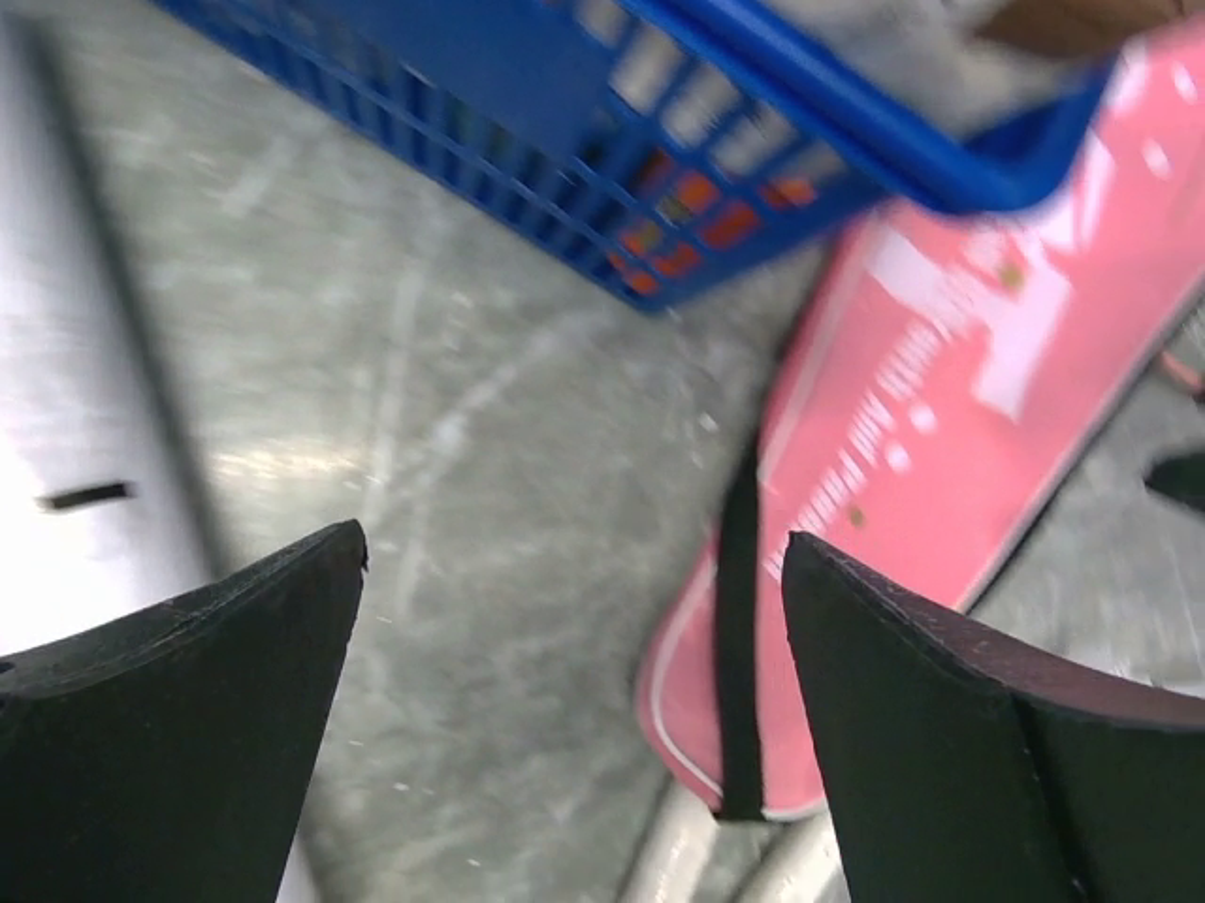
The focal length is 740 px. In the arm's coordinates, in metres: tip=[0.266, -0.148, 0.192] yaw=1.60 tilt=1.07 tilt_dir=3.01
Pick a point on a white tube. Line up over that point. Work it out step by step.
White tube: pixel (81, 427)
Going straight down, the gripper lands at: (473, 563)
Error right in the image ≈ -0.135 m
Error up in the image ≈ 0.040 m
Image right, in the arm's axes = (cos(yaw), sin(yaw)) = (cos(1.60), sin(1.60)) = (-0.029, 1.000)
Image up, in the arm's axes = (-sin(yaw), cos(yaw)) = (-1.000, -0.029)
Move = error right × image right + error up × image up = -0.135 × (-0.029, 1.000) + 0.040 × (-1.000, -0.029) = (-0.036, -0.136) m
Goal = tip + move = (0.266, -0.148) + (-0.036, -0.136) = (0.230, -0.284) m
Distance to move = √((-0.036)² + (-0.136)²) = 0.141 m
Lined up to begin with (within 0.02 m)? 0.141 ≥ 0.02, so no
